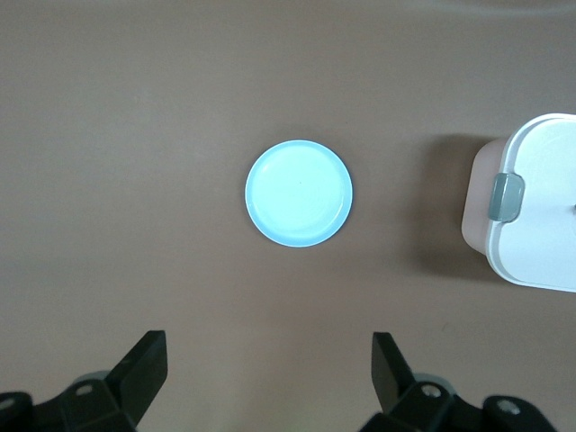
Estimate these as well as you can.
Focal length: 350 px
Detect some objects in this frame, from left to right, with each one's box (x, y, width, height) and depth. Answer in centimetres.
- light blue plate: [246, 140, 107, 108], 61.7 cm
- white plastic container: [462, 113, 114, 179], 47.1 cm

